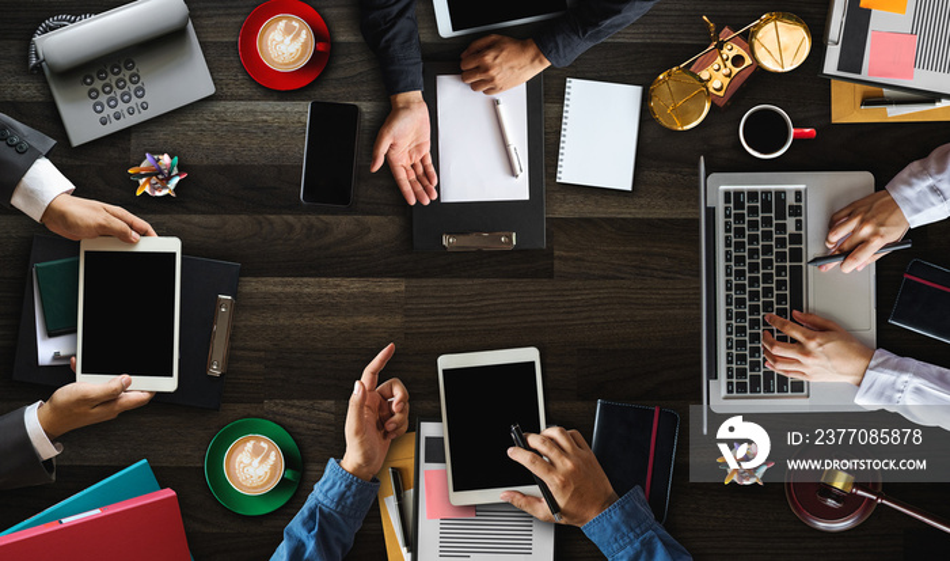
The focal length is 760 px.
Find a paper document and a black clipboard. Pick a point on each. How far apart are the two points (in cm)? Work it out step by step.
Paper document: at (479, 143), depth: about 101.9 cm
Black clipboard: at (190, 325), depth: about 102.7 cm
Difference in the image plane: about 45.9 cm
Depth difference = 102.7 - 101.9 = 0.8 cm
Total distance = sqrt(difference in the image plane^2 + depth difference^2) = sqrt(45.9^2 + 0.8^2) = 45.9 cm
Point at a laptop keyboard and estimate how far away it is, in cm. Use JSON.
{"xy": [760, 283], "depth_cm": 100.4}
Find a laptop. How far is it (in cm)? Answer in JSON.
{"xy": [775, 281], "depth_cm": 100.5}
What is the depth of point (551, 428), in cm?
100.0
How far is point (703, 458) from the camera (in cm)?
102.6
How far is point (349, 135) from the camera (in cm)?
102.3
